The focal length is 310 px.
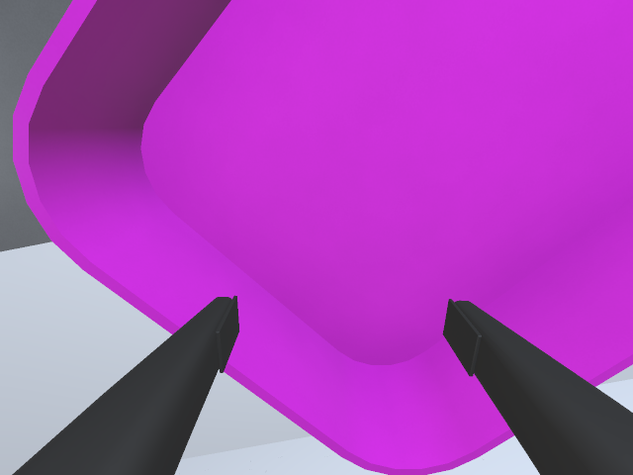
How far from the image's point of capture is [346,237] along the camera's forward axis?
0.155 metres

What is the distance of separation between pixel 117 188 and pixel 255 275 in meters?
0.072

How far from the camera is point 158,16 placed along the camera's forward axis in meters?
0.095

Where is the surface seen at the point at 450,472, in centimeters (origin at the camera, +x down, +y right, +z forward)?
(22.7, 13.0, 30.3)

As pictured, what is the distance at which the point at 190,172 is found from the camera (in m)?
0.144

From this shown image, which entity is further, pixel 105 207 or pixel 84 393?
pixel 84 393

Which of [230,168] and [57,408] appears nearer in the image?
[230,168]

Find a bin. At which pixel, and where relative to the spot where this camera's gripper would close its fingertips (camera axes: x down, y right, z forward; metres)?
(349, 193), offset (-0.048, 0.007, 0.039)

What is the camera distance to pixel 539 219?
151mm

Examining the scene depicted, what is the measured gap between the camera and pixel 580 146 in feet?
0.459

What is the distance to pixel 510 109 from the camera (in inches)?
5.31

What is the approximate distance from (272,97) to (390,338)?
137mm

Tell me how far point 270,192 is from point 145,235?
55mm

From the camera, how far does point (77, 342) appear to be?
0.181m

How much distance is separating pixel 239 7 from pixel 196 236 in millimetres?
98

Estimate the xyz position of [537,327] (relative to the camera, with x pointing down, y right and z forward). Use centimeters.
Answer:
(4.0, 9.8, 13.9)

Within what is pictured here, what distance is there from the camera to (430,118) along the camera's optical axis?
13.6 cm

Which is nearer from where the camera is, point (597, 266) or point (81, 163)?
point (81, 163)
